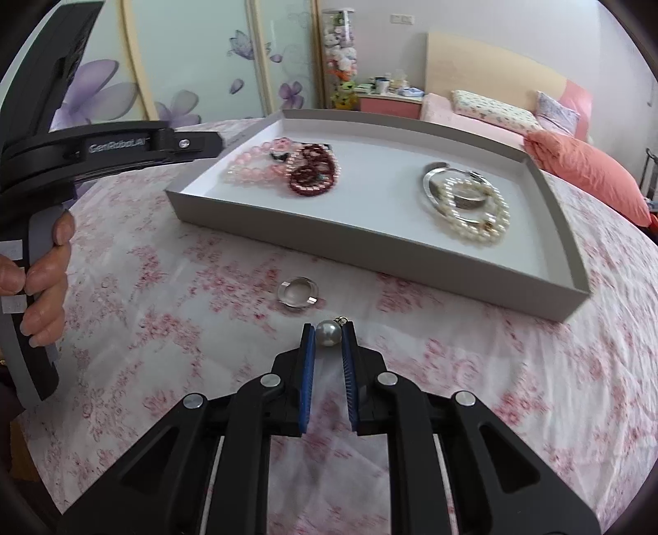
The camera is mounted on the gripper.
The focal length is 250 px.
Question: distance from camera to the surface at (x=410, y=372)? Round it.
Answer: 11cm.

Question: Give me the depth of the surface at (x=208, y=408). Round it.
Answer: 6cm.

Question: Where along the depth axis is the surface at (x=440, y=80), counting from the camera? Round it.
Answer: 139cm.

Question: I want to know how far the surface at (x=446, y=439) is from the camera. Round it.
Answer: 6cm.

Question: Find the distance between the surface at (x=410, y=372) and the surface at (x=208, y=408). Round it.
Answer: 9cm.

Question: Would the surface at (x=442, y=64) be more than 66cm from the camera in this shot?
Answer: Yes.

